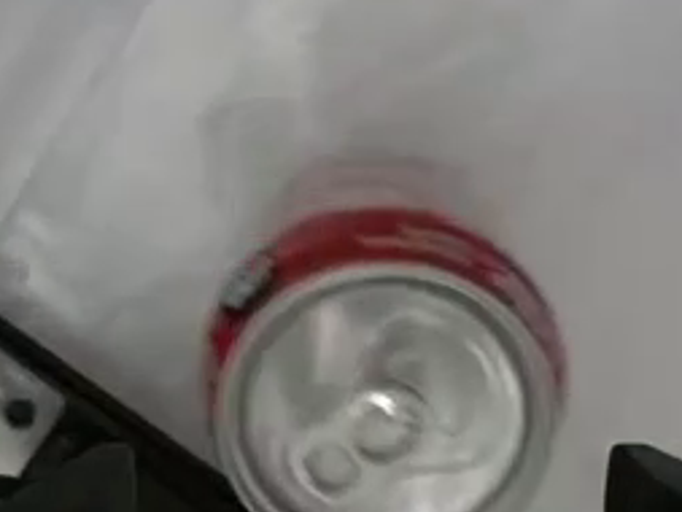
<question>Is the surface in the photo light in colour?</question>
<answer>Yes, it is.</answer>
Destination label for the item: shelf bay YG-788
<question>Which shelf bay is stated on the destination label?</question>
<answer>Shelf bay YG-788</answer>
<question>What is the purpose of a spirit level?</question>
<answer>A spirit level is used to check whether a surface is perfectly horizontal or vertical.</answer>
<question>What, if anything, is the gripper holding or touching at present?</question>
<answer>The gripper does not appear to be holding or touching anything.</answer>
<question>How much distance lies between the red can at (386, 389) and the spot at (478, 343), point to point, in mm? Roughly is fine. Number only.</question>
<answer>23</answer>
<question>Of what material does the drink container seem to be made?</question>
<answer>It seems to be made of metal.</answer>
